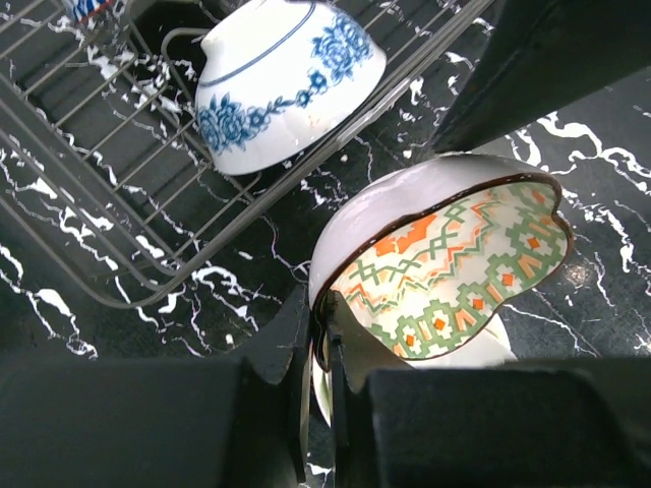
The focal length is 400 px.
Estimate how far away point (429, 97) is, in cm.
30.9
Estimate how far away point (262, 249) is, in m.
0.285
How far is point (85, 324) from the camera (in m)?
0.269
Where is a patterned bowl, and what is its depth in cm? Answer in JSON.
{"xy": [448, 275], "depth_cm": 17.4}
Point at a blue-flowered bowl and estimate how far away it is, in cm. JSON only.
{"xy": [290, 81], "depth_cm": 18.4}
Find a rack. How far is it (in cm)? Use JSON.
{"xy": [132, 203], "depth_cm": 28.1}
